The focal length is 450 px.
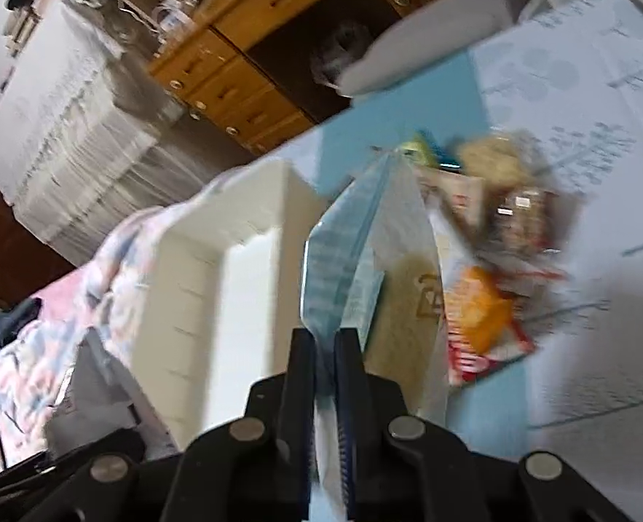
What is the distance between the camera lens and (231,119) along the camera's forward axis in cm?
160.1

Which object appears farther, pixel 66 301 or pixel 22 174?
pixel 22 174

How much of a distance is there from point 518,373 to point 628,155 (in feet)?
0.647

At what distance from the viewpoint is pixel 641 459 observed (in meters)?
0.207

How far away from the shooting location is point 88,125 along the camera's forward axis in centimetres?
156.7

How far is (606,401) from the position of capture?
24.1 cm

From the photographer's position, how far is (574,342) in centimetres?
27.4

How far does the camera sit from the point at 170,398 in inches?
19.90

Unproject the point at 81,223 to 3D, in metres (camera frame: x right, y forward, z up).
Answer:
(-1.271, 2.115, 0.177)

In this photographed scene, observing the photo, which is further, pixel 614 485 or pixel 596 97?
pixel 596 97

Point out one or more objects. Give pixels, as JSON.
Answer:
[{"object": "pale blue packet", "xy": [363, 275]}]

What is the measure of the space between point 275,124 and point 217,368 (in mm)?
1276

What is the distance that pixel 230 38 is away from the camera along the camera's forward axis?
4.208ft

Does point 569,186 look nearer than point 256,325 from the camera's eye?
Yes

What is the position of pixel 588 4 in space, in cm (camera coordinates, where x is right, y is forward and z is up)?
(30.0, 37.0, 27.9)

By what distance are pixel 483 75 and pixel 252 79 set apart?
115.4 cm

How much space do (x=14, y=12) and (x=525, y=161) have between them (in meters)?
2.029

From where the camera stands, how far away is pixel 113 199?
1901 mm
